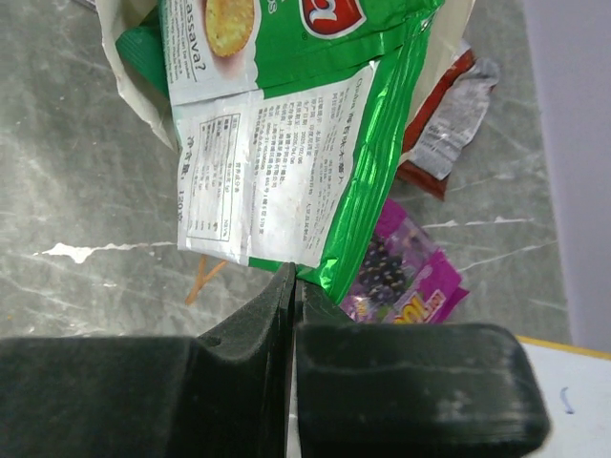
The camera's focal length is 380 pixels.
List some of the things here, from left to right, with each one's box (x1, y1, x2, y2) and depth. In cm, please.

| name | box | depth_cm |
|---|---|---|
| purple snack bag | [340, 199, 467, 323] | 38.1 |
| brown snack wrapper | [396, 45, 475, 200] | 41.2 |
| white paper sheet | [523, 344, 611, 458] | 36.0 |

